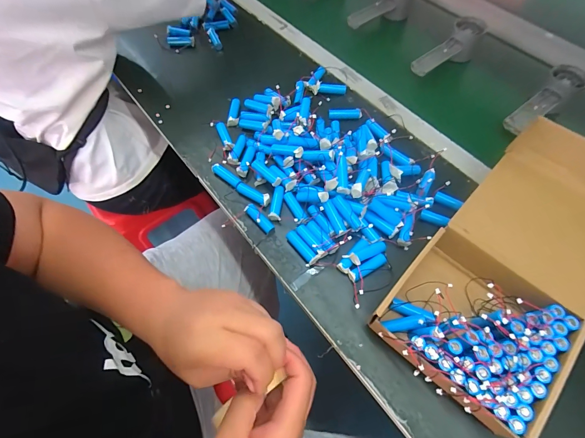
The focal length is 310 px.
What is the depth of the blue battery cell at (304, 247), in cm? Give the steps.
Edge pixels: (287, 233), (315, 262)
Actual size: about 5.3 cm
Size in pixels = sqrt((315 - 287)^2 + (262 - 233)^2) = 40 px
Depth = focal length * actual size / size in pixels = 310 * 5.3 / 40 = 41.1 cm
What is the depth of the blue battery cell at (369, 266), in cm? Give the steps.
Edge pixels: (349, 278), (385, 256)
Actual size: about 5.3 cm
Size in pixels = sqrt((385 - 349)^2 + (278 - 256)^2) = 42 px
Depth = focal length * actual size / size in pixels = 310 * 5.3 / 42 = 39.1 cm
